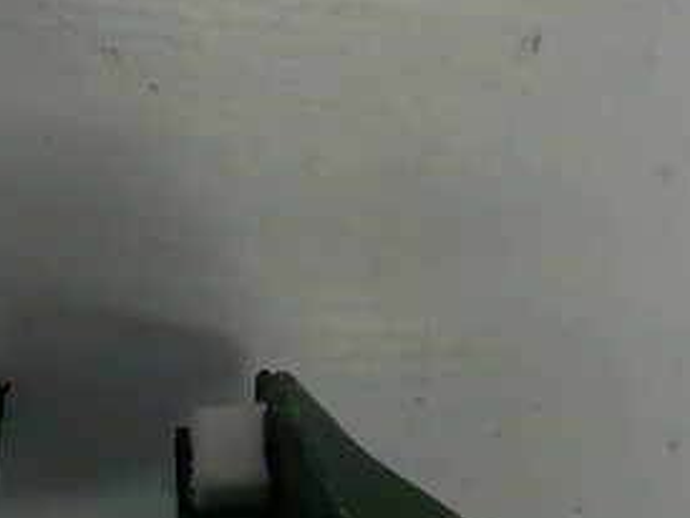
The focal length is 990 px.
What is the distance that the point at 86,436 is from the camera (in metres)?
0.153

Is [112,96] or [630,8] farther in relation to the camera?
[630,8]

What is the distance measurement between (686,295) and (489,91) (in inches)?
2.18

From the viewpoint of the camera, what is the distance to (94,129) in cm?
13.8

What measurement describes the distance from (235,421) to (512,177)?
6.3cm

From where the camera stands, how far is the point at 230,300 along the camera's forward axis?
0.505 ft

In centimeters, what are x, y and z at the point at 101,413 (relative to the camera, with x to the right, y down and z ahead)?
(-3.8, 2.4, 15.2)

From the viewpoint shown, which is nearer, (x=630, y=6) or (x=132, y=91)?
(x=132, y=91)

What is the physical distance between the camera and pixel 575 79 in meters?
0.163

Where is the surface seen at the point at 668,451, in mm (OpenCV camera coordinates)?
(59, 35, 194)

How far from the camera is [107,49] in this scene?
13.6cm

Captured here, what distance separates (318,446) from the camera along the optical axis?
0.367ft

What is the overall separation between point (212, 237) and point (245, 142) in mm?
16

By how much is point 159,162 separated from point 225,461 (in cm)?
4.5

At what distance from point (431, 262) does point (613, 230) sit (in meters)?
0.033

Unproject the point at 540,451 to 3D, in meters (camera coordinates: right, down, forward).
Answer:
(0.034, 0.034, 0.184)

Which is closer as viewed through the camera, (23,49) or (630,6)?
(23,49)

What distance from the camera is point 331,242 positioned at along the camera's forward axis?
157 millimetres

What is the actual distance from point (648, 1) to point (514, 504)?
0.090 metres

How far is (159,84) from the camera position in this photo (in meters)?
0.140

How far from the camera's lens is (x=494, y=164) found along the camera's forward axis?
0.533 ft
